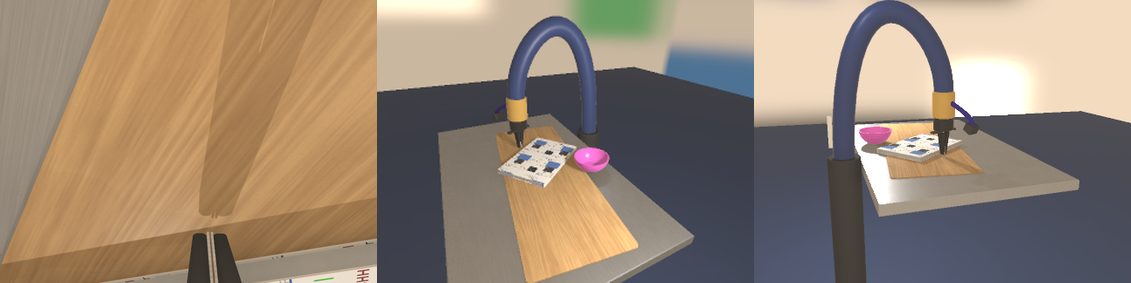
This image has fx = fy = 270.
Question: Is the spot at (x=353, y=226) more remote from the camera than the spot at (x=107, y=78)?
Answer: yes

Question: Is the spot at (x=203, y=196) more remote from the camera than the spot at (x=206, y=74)?
Answer: yes

Question: I'd like the distance from the camera to the spot at (x=365, y=193). Answer in mm.
Answer: ~111 millimetres

Question: Estimate depth: the spot at (x=280, y=238). Answer in mm.
Answer: ~124 millimetres

Question: the depth at the spot at (x=129, y=231)? Answer in mm.
Answer: ~123 millimetres

Question: Not the pixel distance, the real one: how far is the spot at (x=206, y=74) from the spot at (x=203, y=196)? Answer in mm.
Answer: ~51 millimetres

